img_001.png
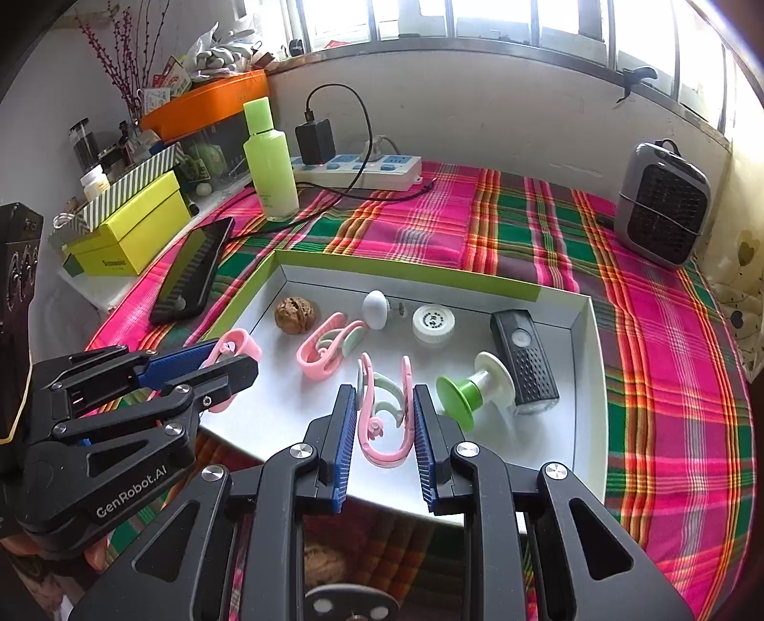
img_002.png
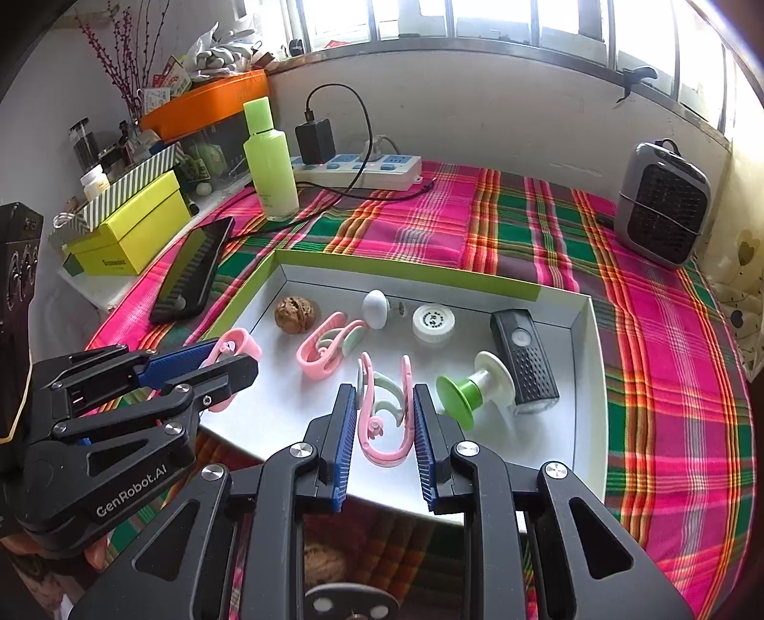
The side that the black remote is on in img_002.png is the right.
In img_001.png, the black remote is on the right.
